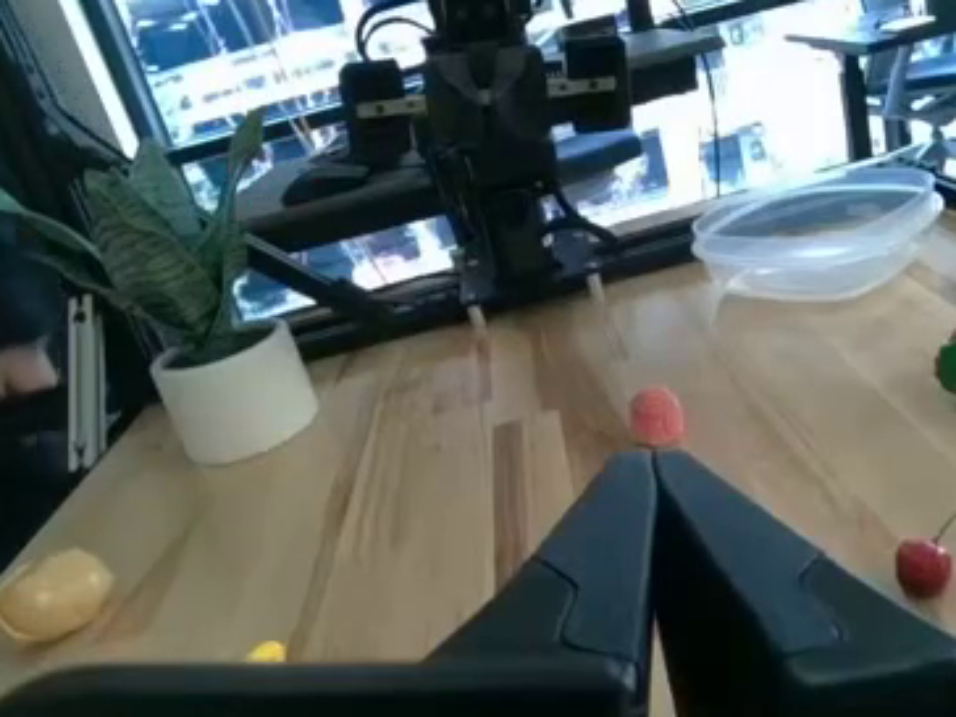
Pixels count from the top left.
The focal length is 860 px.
<question>Next target the red cherry at (920, 555): what gripper-frame move gets the fingertips there?</question>
<answer>The red cherry at (920, 555) is 0.126 m to the right, 0.140 m down and 0.189 m forward.</answer>
